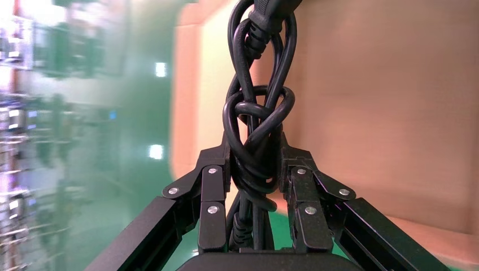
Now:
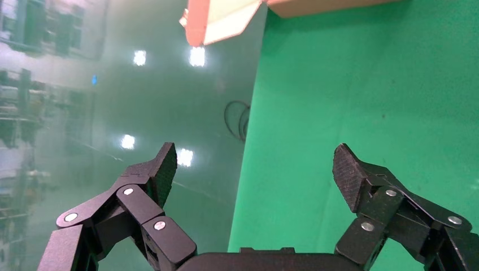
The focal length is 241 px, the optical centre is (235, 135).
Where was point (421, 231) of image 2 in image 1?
on the gripper
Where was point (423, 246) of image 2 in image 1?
on the gripper
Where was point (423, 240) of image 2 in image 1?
on the gripper
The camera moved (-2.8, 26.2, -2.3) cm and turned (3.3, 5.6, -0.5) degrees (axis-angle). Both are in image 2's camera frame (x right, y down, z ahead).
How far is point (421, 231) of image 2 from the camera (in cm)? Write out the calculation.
In image 1: it moves with the camera, so can't triangulate
Estimated depth: about 9.8 cm
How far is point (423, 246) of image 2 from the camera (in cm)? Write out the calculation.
In image 1: it moves with the camera, so can't triangulate
Estimated depth: about 10.0 cm
